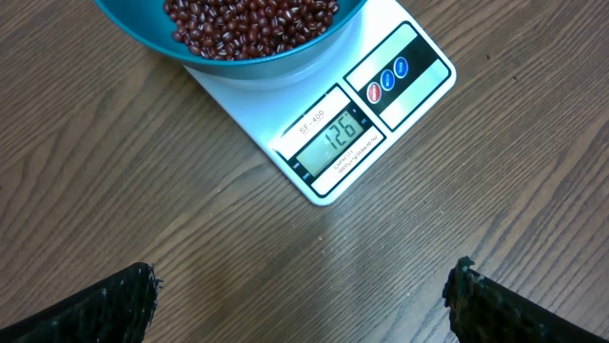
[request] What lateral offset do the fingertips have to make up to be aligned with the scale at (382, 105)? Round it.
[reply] The arm's lateral step to align the jaws with the scale at (382, 105) is 2 in to the right.
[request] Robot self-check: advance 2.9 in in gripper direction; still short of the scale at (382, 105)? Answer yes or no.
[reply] Yes.
